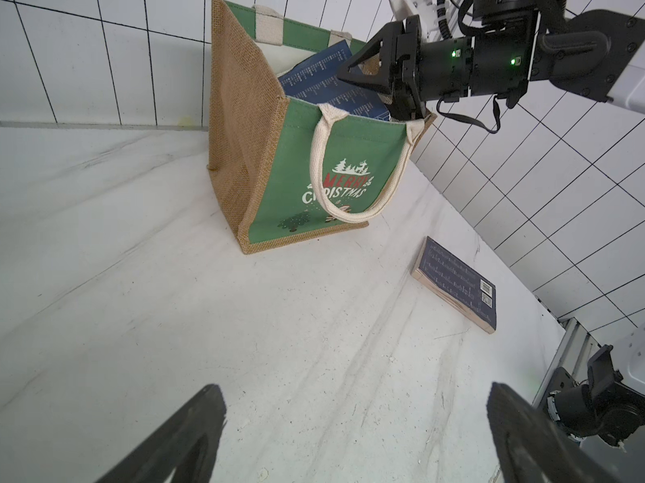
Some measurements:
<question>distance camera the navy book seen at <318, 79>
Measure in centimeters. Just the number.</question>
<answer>38.7</answer>
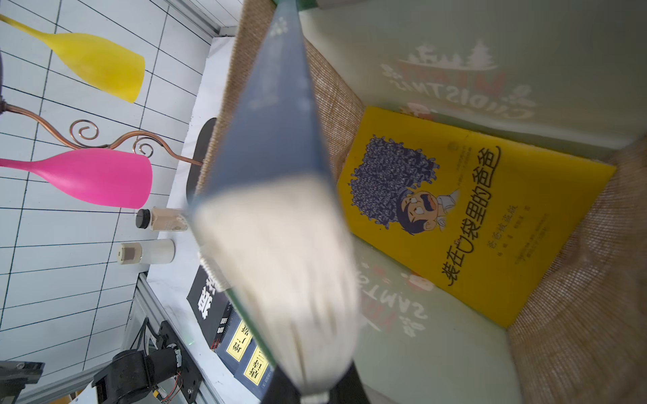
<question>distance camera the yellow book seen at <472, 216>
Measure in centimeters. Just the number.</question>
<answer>21.9</answer>
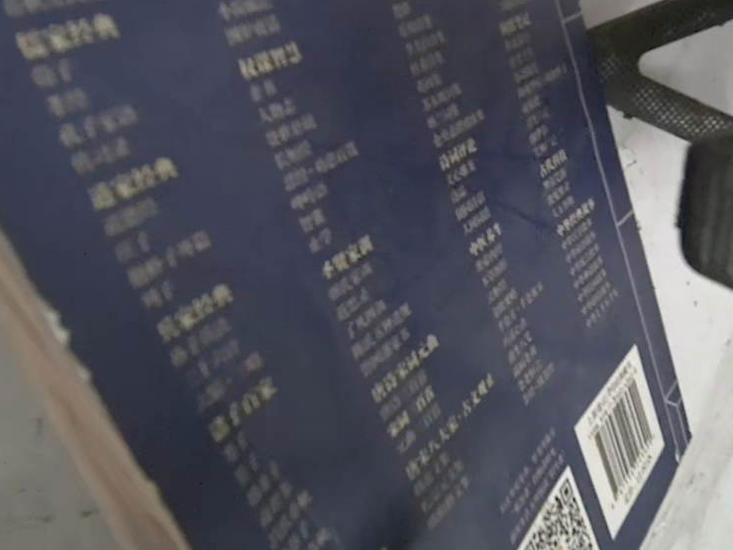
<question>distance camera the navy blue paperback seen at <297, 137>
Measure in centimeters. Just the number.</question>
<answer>9.8</answer>
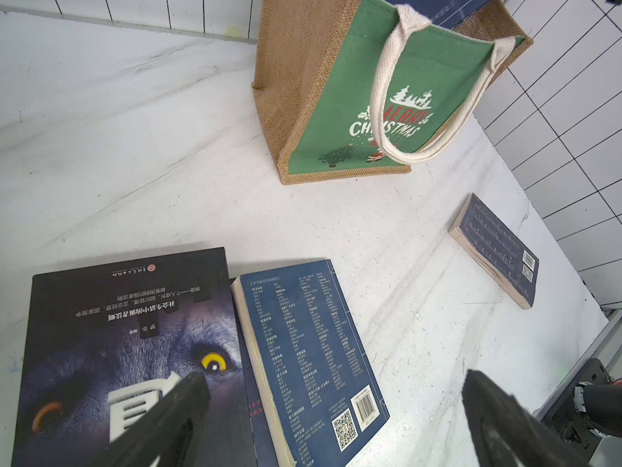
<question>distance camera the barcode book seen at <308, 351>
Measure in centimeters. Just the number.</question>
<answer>25.8</answer>
